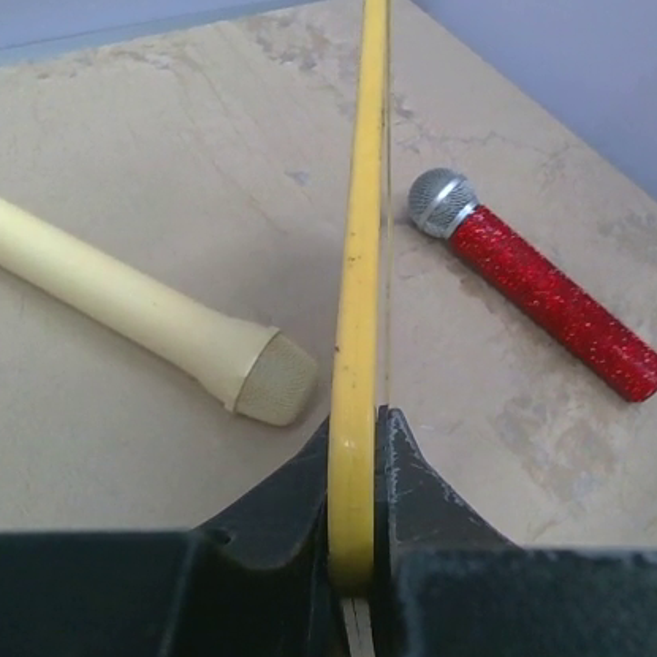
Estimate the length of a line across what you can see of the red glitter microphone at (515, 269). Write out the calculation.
Real size ≈ 22.8 cm
Edge pixels: (417, 179), (651, 394)
Size in the image = sqrt((651 - 417)^2 + (394 - 179)^2) = 318 px
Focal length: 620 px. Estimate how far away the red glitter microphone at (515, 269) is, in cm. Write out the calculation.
Depth = focal length * real size / size in the image = 620 * 22.8 / 318 = 44.5 cm
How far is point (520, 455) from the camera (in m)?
0.393
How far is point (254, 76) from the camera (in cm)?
51.8
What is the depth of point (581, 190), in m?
0.609
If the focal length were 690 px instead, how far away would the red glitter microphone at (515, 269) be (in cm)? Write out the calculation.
Depth = focal length * real size / size in the image = 690 * 22.8 / 318 = 49.5 cm
